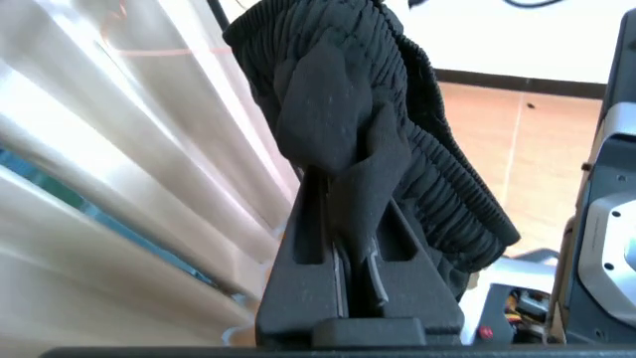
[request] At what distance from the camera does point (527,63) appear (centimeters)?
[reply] ~145.6 centimeters
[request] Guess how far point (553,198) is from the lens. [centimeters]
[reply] ~123.4 centimeters
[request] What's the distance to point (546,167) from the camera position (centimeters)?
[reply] ~131.2 centimeters
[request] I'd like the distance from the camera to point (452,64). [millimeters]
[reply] ~1662 millimeters
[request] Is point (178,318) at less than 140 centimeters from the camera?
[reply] Yes
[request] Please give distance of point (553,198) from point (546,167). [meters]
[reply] ~0.147 meters
